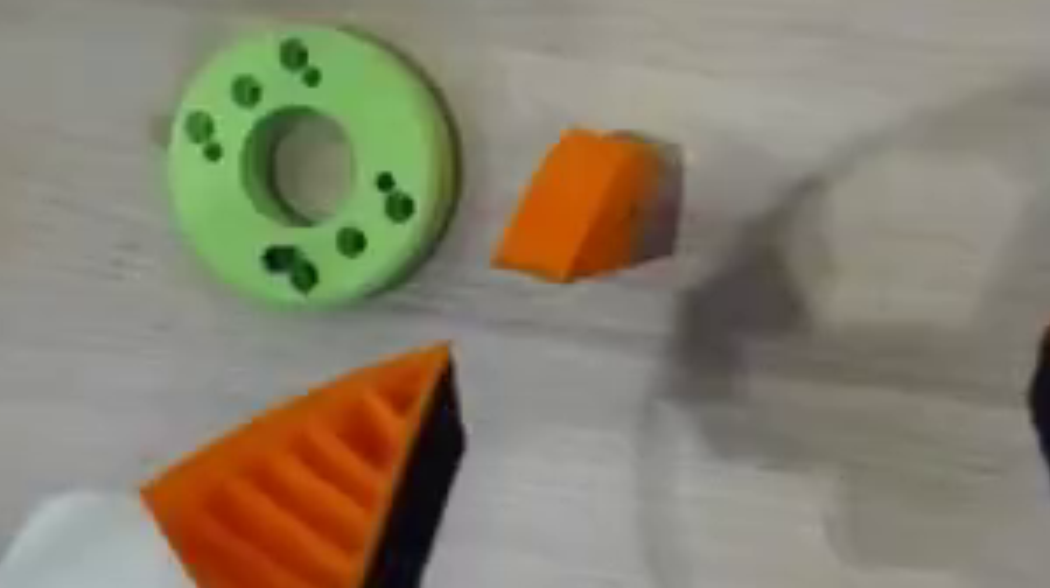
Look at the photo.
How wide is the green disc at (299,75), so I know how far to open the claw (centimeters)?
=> 9.2 centimeters
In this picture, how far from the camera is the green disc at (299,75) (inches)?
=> 15.8 inches
